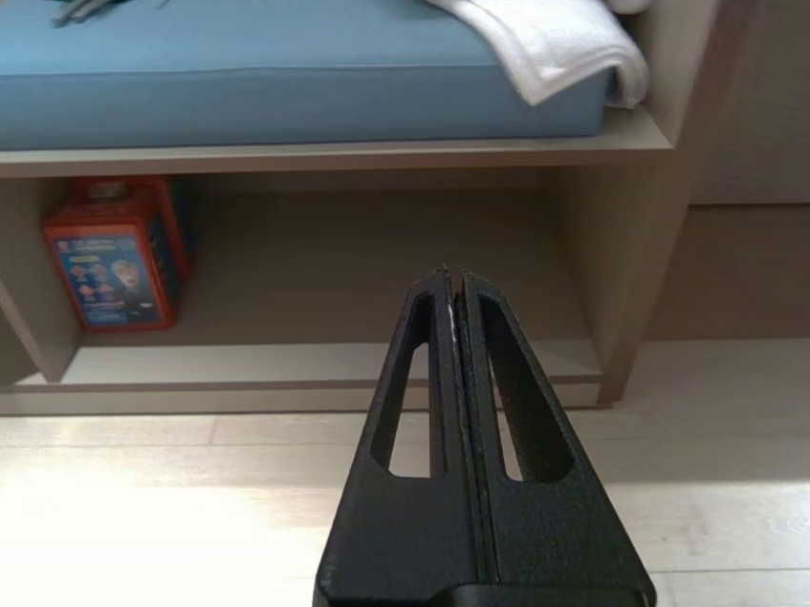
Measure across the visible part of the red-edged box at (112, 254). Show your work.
Physical span ≈ 20.0 cm
Edges: (97, 200), (134, 330)
Span in the image = √((134 - 97)² + (330 - 200)²) = 135 px
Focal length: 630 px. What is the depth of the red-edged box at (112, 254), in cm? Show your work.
Distance = focal length × physical span / span in the image = 630 × 20.0 / 135 = 93.3 cm
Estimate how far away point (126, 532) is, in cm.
80.8
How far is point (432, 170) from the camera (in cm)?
119.7
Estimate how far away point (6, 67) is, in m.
0.632
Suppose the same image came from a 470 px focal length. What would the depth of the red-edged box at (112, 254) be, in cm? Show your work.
Distance = focal length × physical span / span in the image = 470 × 20.0 / 135 = 69.6 cm
